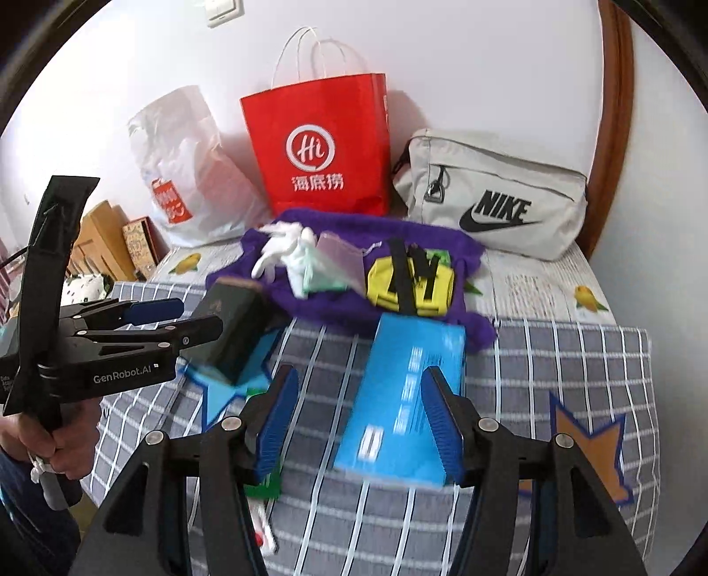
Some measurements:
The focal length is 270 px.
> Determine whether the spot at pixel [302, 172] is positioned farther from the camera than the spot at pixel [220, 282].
yes
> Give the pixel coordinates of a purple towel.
[442, 239]
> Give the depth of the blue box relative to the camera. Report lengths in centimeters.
approx. 21.1 cm
